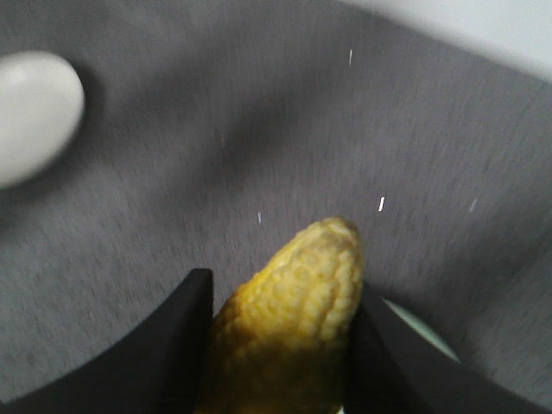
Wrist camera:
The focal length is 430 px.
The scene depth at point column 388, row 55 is 489 millimeters.
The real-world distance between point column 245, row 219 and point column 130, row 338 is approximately 337 millimeters.
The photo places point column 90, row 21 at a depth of 593 millimeters.
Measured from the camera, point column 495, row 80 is 456 millimeters away.
